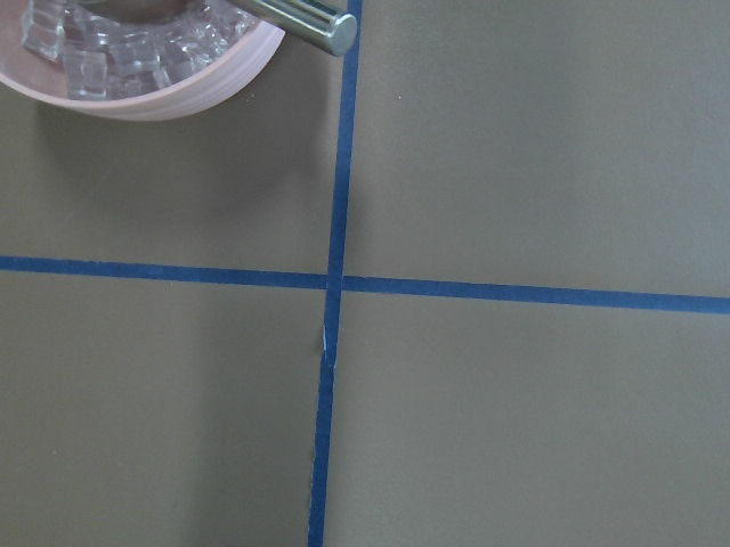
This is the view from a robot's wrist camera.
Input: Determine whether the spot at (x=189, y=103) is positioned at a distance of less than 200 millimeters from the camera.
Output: No.
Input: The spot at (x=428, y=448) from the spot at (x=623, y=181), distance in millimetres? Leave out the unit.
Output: 209
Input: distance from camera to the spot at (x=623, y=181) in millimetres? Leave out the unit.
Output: 334
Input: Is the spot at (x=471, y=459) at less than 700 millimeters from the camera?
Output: Yes.
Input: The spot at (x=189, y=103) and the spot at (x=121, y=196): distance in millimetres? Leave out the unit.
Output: 110
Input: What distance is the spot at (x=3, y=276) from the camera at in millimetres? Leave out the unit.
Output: 360
